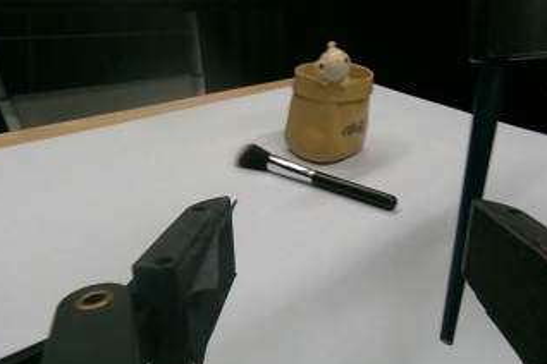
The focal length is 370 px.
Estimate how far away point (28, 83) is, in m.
1.409
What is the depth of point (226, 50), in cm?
193.4
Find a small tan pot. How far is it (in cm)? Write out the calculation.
Location: (327, 126)
Edges: (289, 107), (366, 117)
Apparent size = sqrt((366 - 289)^2 + (117 - 107)^2) = 78 px
Real size ≈ 7.3 cm
Distance from the camera = focal length * real size / apparent size = 370 * 7.3 / 78 = 34.6 cm
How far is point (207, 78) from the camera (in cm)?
185.9
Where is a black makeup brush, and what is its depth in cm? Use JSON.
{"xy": [255, 158], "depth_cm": 33.6}
